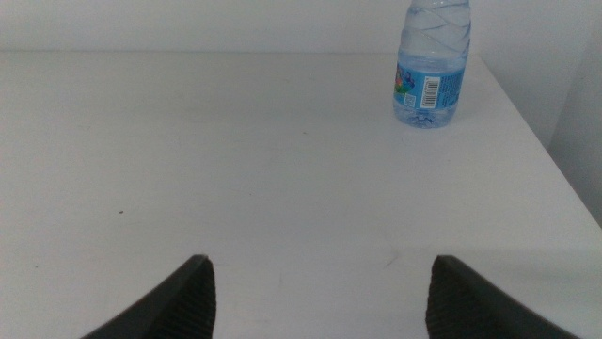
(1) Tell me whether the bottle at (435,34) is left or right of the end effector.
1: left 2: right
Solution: 2: right
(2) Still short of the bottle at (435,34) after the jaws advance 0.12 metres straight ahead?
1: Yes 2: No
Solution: 1: Yes
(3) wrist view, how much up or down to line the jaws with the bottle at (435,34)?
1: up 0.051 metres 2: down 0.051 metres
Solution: 1: up 0.051 metres
